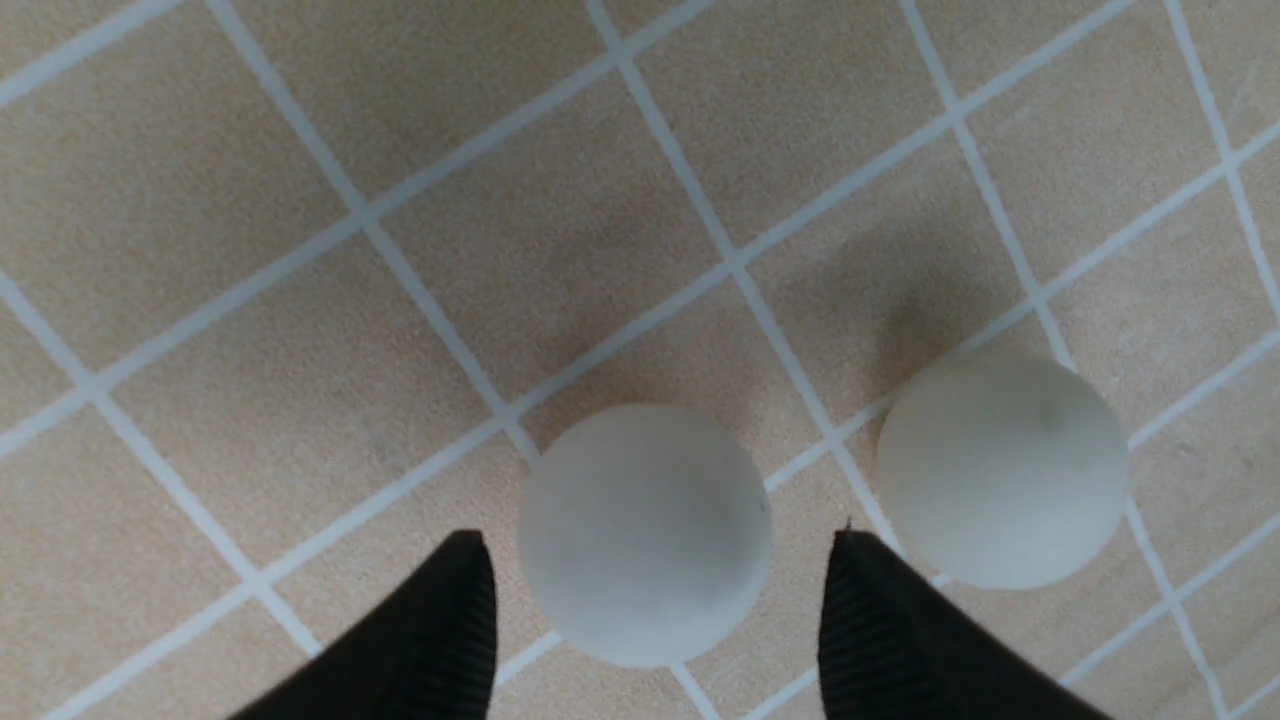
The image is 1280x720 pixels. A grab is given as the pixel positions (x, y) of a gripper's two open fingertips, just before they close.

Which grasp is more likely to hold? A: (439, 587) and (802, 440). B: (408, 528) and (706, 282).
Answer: A

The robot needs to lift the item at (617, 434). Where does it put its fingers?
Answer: [[466, 604], [772, 392]]

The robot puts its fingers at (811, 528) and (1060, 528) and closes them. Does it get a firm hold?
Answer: Yes

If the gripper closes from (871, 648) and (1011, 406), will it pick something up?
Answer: No

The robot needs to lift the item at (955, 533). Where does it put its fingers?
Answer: [[875, 595], [1032, 293]]

